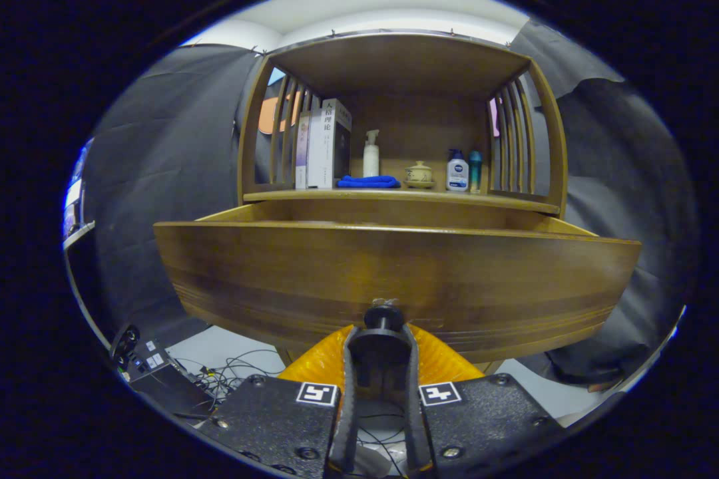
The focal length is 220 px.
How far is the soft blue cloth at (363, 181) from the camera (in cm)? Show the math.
Physical size ≈ 14.2 cm
Edges: (339, 181), (399, 182)
Size in the image = √((399 - 339)² + (182 - 181)²) = 60 px
Distance = focal length × physical size / size in the image = 220 × 14.2 / 60 = 52.1 cm
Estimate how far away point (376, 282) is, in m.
0.134
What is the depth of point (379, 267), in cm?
13.0
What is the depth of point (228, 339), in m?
0.521
